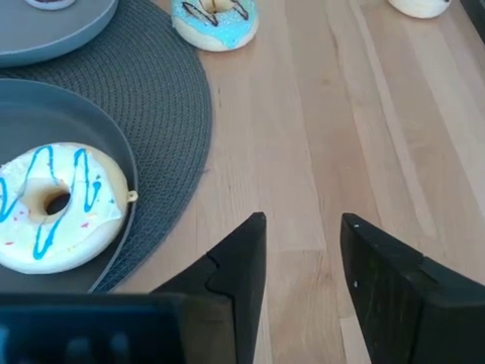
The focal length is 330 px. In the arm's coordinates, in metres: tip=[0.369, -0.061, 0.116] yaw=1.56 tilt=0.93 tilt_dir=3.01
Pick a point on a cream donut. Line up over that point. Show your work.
Cream donut: at (41, 243)
Going straight down, the gripper lands at: (258, 309)
Error right in the image ≈ -0.123 m
Error up in the image ≈ 0.023 m
Image right, in the arm's axes = (cos(yaw), sin(yaw)) = (cos(1.56), sin(1.56)) = (0.011, 1.000)
Image up, in the arm's axes = (-sin(yaw), cos(yaw)) = (-1.000, 0.011)
Move = error right · image right + error up · image up = -0.123 · (0.011, 1.000) + 0.023 · (-1.000, 0.011) = (-0.024, -0.123) m
New position = tip + move = (0.369, -0.061) + (-0.024, -0.123) = (0.345, -0.184) m
Distance to move = √((-0.024)² + (-0.123)²) = 0.125 m
Lined up already (within 0.02 m)? 0.125 ≥ 0.02, so no
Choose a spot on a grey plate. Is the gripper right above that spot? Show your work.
Grey plate: at (10, 115)
Going straight down, the gripper lands at: (258, 309)
Error right in the image ≈ -0.193 m
Error up in the image ≈ 0.129 m
Image right, in the arm's axes = (cos(yaw), sin(yaw)) = (cos(1.56), sin(1.56)) = (0.011, 1.000)
Image up, in the arm's axes = (-sin(yaw), cos(yaw)) = (-1.000, 0.011)
Move = error right · image right + error up · image up = -0.193 · (0.011, 1.000) + 0.129 · (-1.000, 0.011) = (-0.131, -0.192) m
New position = tip + move = (0.369, -0.061) + (-0.131, -0.192) = (0.238, -0.253) m
Distance to move = √((-0.131)² + (-0.192)²) = 0.232 m
Lined up (within 0.02 m)? 0.232 ≥ 0.02, so no
